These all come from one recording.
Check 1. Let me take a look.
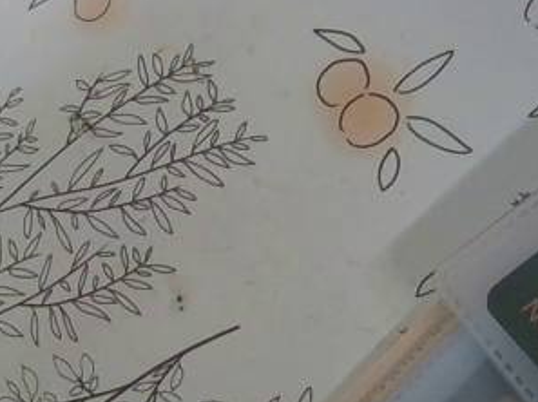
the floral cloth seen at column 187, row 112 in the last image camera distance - 13.1 cm.
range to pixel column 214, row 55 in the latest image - 13.2 cm.
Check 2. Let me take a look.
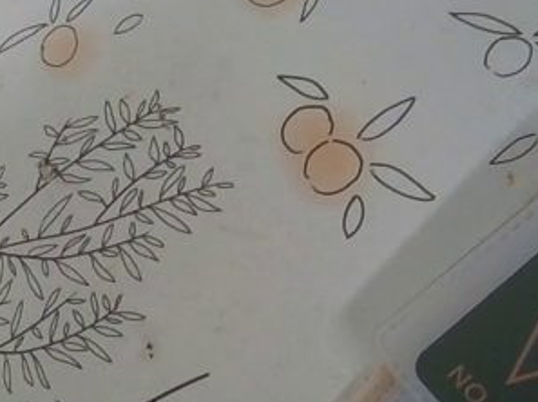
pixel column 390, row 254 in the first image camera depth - 11.9 cm.
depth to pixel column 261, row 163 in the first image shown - 12.6 cm.
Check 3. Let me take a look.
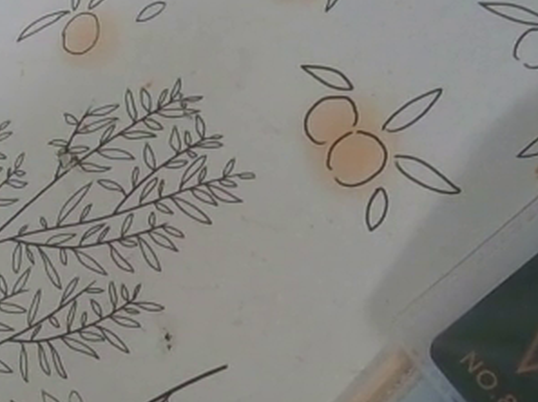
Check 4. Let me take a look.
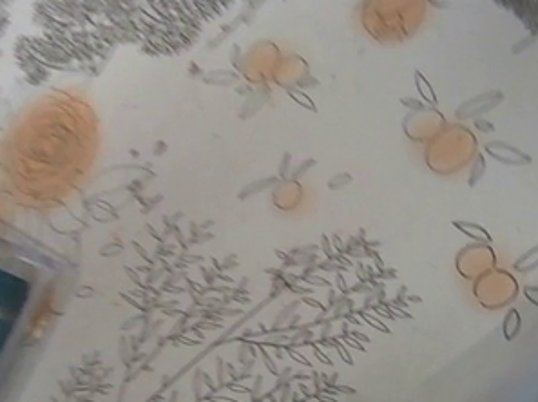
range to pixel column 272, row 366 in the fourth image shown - 18.9 cm.
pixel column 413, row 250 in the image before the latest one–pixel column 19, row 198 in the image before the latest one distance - 7.4 cm.
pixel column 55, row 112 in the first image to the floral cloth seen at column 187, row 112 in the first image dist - 2.7 cm.
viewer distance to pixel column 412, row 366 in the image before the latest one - 11.2 cm.
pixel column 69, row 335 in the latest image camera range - 21.3 cm.
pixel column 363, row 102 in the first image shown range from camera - 12.5 cm.
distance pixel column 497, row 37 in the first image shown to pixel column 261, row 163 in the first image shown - 4.2 cm.
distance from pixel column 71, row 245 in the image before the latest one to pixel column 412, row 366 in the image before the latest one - 6.4 cm.
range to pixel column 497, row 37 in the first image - 12.3 cm.
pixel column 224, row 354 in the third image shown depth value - 12.0 cm.
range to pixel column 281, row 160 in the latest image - 20.6 cm.
